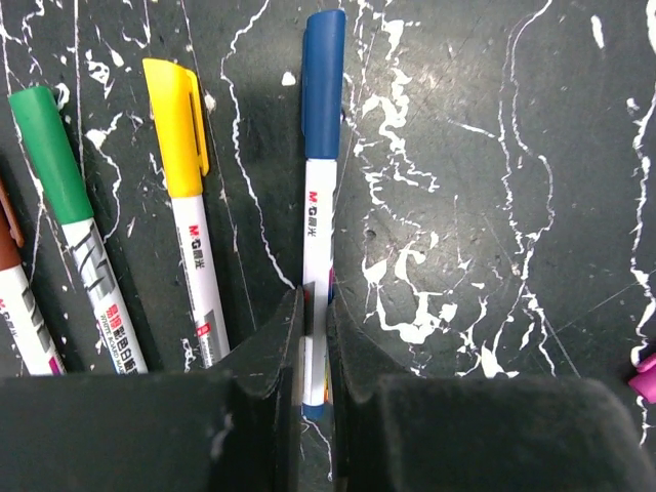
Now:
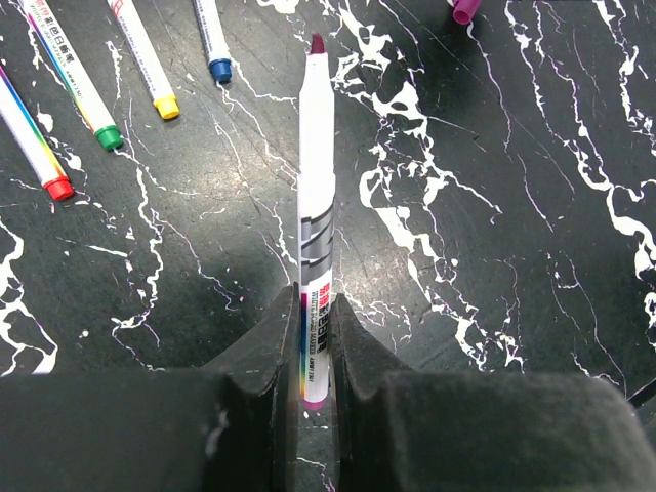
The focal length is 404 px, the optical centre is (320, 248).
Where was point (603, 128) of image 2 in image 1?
out of view
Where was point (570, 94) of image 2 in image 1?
out of view
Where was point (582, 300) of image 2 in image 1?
out of view
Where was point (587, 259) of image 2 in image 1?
out of view
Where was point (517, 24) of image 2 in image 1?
out of view
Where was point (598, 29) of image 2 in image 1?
out of view
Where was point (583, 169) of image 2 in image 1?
out of view
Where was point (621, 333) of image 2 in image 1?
out of view
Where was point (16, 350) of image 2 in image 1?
out of view
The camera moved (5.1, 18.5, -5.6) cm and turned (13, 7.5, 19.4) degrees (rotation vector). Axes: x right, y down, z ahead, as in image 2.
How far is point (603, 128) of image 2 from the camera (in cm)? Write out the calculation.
In image 1: out of view, so can't triangulate
Depth ≈ 25.7 cm
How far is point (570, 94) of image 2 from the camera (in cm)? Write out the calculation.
In image 1: out of view, so can't triangulate
Depth ≈ 25.1 cm
